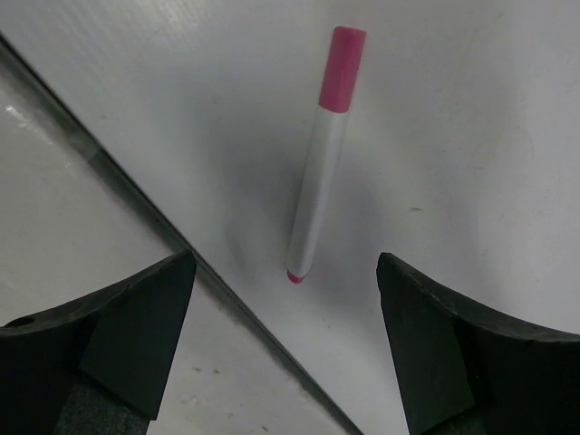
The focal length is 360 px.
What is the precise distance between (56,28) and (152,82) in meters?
0.036

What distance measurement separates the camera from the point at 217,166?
0.524ft

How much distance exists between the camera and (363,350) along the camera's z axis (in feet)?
0.764

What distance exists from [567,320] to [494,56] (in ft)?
0.609

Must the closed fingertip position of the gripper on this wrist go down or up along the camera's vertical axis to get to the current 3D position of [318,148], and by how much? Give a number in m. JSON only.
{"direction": "up", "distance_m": 0.048}

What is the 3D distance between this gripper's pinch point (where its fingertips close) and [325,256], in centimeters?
4.5

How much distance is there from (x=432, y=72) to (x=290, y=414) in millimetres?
242

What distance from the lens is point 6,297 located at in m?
0.186

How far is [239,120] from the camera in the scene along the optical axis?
0.491 feet

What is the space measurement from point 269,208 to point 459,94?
0.097m

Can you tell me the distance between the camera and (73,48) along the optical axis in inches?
5.22

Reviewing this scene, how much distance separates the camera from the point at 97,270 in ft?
0.591

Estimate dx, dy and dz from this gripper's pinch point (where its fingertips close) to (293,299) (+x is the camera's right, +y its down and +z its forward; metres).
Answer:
(0.003, 0.030, 0.056)

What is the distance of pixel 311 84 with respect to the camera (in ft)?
0.470

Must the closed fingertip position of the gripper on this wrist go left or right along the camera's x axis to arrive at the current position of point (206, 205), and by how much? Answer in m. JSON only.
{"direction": "left", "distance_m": 0.038}

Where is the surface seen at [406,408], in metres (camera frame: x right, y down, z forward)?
(0.034, 0.059, 0.109)

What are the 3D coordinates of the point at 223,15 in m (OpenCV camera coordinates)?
(-0.027, -0.073, 0.129)

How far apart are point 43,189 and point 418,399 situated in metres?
0.169

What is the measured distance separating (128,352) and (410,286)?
8.0 cm

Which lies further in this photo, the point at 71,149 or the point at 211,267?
the point at 211,267

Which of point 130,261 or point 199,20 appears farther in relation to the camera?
point 130,261

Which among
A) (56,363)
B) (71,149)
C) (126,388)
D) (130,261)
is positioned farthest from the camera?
(130,261)

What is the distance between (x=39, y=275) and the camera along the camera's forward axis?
180 millimetres

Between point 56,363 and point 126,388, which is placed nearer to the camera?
point 56,363

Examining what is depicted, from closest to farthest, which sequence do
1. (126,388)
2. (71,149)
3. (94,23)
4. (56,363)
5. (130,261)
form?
(56,363), (126,388), (94,23), (71,149), (130,261)

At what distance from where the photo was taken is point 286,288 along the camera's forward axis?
0.200 meters

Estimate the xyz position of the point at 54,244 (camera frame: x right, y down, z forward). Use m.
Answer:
(-0.117, 0.014, 0.170)
